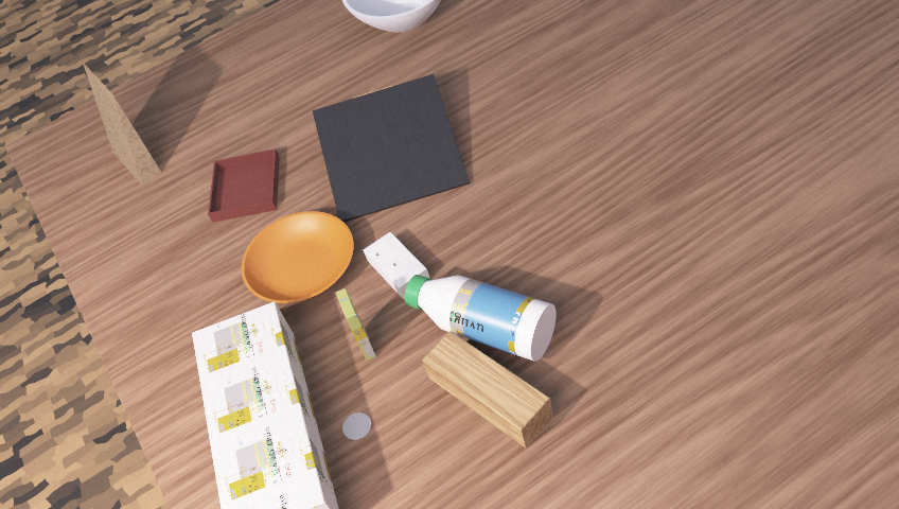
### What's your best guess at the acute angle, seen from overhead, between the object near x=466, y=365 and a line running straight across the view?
Approx. 43 degrees.

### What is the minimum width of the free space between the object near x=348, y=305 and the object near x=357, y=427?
Approx. 5.3 cm.

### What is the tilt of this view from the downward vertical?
Approx. 40 degrees.

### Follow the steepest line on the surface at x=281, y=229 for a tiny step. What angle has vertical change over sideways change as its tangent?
Approx. 47 degrees.

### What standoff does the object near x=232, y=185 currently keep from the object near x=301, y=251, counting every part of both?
Approx. 3.7 cm.

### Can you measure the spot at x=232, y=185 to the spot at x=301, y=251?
Approx. 14.4 cm.

